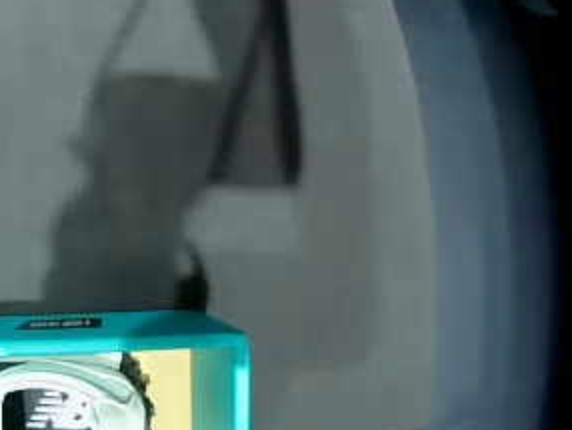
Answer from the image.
### does the point at [421, 341] sit closer to the lens than the point at [3, 329] does
(yes/no)
No.

### Quick one: depth of the point at [325, 125]? Answer in cm.
42.5 cm.

### what is distance of the point at [355, 423] to the camera
Answer in cm.
40.6 cm.

### Report the depth value at the point at [405, 29]. Answer in cm.
49.6 cm.

### how far is the point at [257, 69] from the point at [3, 329] in real life
Answer in cm.
32.3 cm.

### What depth would a depth sensor at the camera report for the point at [257, 69]? Answer in cm.
40.4 cm.

